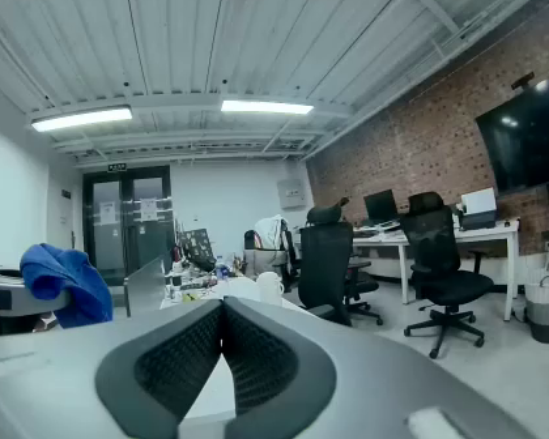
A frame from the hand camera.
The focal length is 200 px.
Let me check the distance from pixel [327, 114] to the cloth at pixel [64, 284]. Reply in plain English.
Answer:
The distance is about 11.4 ft.
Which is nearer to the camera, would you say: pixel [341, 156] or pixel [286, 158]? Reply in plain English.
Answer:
Closer: pixel [341, 156]
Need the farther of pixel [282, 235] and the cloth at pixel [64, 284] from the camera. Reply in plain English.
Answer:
Pixel [282, 235] is deeper.
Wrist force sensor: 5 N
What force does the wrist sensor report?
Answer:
The wrist sensor reports a force of 5 N.
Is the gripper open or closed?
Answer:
The gripper looks closed, with its fingertips meeting or nearly meeting.
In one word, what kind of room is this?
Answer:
Office
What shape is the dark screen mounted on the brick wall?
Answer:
Flat and rectangular
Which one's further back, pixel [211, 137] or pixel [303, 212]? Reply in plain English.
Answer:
Pixel [303, 212].
